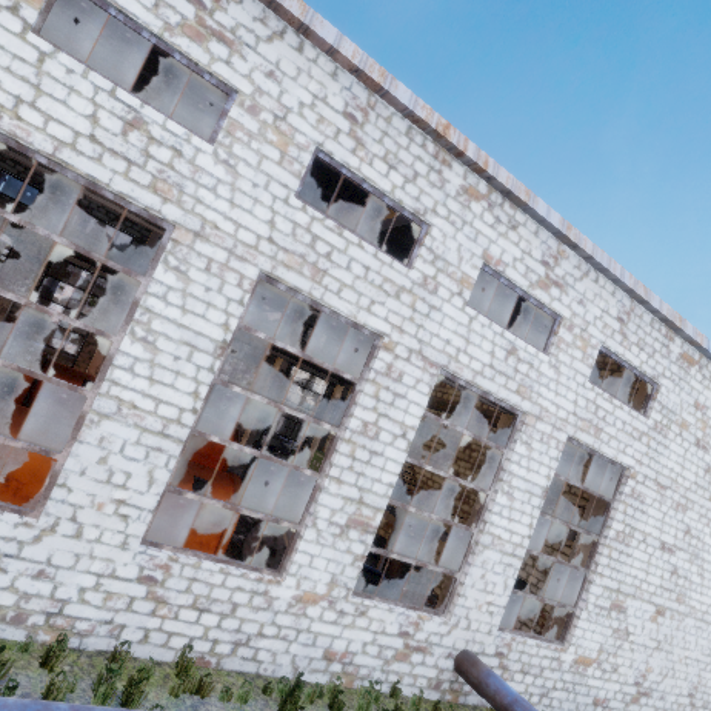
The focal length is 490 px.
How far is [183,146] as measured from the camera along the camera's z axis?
7.78 metres

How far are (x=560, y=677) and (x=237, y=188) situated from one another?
14.7 meters

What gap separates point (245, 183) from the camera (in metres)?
8.34

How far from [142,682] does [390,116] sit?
35.0 feet

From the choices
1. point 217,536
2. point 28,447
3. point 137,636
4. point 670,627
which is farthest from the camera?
point 670,627

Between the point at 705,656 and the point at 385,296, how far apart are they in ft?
56.0

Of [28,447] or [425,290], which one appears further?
[425,290]

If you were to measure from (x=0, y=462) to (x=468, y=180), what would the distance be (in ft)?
36.8

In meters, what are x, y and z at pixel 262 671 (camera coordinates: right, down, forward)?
(-1.81, 6.03, 9.29)

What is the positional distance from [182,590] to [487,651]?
7889 mm

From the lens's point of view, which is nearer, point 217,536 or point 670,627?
point 217,536

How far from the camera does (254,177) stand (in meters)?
8.41

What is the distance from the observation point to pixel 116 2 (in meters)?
7.12

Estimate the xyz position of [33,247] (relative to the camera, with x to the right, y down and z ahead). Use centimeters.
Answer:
(-1454, -490, 2090)

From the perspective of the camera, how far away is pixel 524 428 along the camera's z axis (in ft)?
40.1

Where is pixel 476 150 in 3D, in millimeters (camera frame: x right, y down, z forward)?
(2458, -4268, 10481)

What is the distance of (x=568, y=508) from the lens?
16.2 m

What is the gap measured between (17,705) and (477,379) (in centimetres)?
954

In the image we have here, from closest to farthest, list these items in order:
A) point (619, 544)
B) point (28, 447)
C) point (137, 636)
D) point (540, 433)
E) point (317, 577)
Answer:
point (28, 447)
point (137, 636)
point (317, 577)
point (540, 433)
point (619, 544)

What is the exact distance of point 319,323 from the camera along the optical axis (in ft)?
96.7

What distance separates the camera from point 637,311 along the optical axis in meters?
14.0

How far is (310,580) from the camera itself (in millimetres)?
9643

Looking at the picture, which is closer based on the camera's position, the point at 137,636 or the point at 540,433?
the point at 137,636
